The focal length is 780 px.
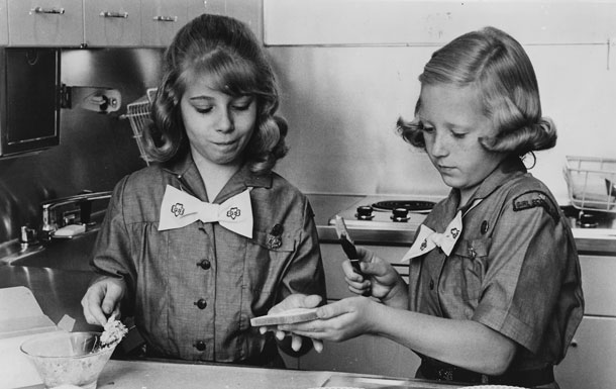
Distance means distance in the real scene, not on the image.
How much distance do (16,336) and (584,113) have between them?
2308 millimetres

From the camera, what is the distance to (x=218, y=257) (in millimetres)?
1678

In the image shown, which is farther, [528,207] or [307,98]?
[307,98]

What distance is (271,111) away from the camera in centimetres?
176

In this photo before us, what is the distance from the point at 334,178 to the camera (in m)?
3.30

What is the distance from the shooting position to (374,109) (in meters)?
3.22

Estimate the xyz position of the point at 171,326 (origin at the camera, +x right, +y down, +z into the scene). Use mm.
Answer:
(-287, 278, 1646)

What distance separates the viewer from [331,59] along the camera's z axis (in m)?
3.24

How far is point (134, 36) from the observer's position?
233 centimetres

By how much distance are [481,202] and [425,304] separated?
251mm

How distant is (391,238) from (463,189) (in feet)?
3.18

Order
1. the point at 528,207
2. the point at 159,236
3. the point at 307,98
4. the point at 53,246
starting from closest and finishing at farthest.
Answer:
1. the point at 528,207
2. the point at 159,236
3. the point at 53,246
4. the point at 307,98

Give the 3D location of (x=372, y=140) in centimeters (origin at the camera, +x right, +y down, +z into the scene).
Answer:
(27, -22, 324)

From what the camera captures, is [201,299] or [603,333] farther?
[603,333]

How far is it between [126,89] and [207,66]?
4.34 feet

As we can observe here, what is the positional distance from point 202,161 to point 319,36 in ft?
5.26

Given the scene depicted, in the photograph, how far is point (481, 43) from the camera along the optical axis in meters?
1.50

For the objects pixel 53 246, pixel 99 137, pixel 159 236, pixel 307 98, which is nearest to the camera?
pixel 159 236

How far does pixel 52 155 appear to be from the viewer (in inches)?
98.4

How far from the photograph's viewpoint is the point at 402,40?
3.14m

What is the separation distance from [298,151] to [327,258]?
31.8 inches

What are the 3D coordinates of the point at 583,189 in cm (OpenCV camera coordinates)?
(100, -2, 285)

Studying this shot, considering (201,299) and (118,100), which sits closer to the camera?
(201,299)
